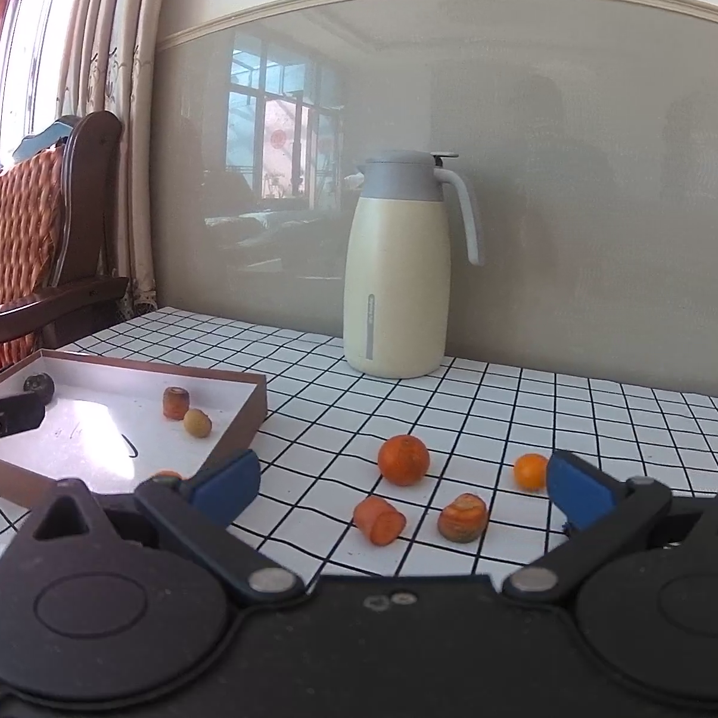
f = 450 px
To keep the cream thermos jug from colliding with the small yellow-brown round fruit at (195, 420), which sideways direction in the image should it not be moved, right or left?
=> left
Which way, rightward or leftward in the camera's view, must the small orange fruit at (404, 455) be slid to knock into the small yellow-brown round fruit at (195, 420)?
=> leftward
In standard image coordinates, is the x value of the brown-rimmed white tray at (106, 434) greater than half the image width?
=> no
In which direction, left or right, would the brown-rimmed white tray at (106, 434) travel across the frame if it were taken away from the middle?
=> left
